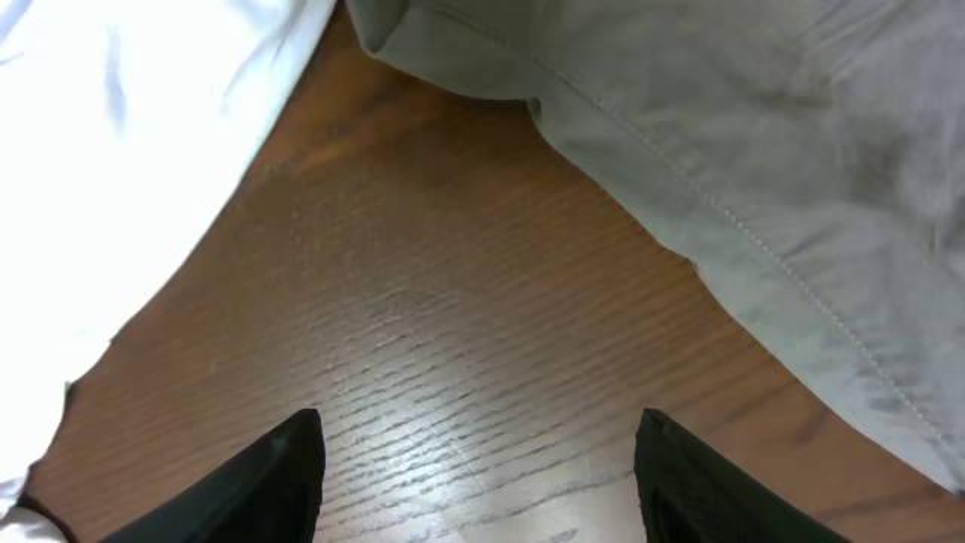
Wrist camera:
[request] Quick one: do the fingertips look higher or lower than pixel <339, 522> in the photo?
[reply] In the photo, the fingertips appear higher than pixel <339, 522>.
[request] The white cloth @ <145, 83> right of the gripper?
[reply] no
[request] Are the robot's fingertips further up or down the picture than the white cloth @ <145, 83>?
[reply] In the picture, the robot's fingertips appear further down.
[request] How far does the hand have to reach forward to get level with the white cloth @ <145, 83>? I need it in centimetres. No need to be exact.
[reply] 12 cm along the approach axis.
